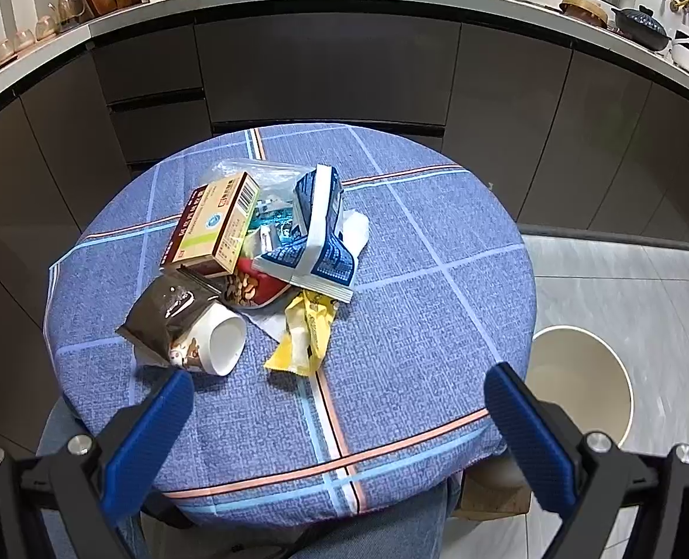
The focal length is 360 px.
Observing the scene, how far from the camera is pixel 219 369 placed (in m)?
0.264

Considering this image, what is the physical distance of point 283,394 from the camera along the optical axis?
272 millimetres

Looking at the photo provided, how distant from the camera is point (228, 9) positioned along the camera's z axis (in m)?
0.662

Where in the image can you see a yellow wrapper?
(304, 337)

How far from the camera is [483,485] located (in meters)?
0.496

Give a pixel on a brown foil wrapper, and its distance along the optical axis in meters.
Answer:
(163, 317), 0.248 meters

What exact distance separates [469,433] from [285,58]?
0.888 meters

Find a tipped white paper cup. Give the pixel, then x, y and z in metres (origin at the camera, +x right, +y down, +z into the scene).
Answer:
[221, 344], at (-0.095, 0.051, 0.266)

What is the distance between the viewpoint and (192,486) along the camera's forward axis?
21.5 centimetres

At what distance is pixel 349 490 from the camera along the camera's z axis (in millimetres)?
220

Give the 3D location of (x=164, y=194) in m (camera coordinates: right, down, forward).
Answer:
(-0.245, -0.114, 0.436)

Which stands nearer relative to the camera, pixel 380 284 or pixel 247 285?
pixel 247 285

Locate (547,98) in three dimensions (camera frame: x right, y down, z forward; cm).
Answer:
(57.0, -49.9, 79.4)

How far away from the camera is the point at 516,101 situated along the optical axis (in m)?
0.819

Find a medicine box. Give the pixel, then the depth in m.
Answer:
(217, 226), 0.295 m

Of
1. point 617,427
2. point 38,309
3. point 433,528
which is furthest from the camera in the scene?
point 38,309

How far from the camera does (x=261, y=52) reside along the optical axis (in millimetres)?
759

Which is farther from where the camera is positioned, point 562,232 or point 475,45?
point 562,232

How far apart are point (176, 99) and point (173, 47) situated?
162 mm

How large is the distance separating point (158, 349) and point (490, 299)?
0.297 metres

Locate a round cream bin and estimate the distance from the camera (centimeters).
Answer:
(581, 391), 44.4 centimeters

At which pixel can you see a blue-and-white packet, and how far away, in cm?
(318, 239), 28.3 cm

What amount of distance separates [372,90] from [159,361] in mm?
838
